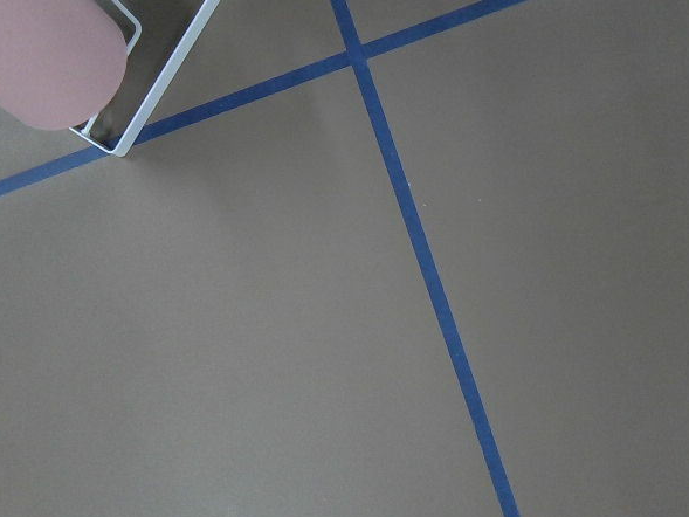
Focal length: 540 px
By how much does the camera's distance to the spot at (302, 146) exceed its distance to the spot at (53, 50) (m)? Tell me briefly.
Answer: The gap is 0.098 m.
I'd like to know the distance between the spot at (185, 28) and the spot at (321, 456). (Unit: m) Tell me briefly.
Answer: The distance is about 0.305 m.
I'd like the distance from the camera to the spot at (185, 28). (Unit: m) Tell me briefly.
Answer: Close to 0.370 m.
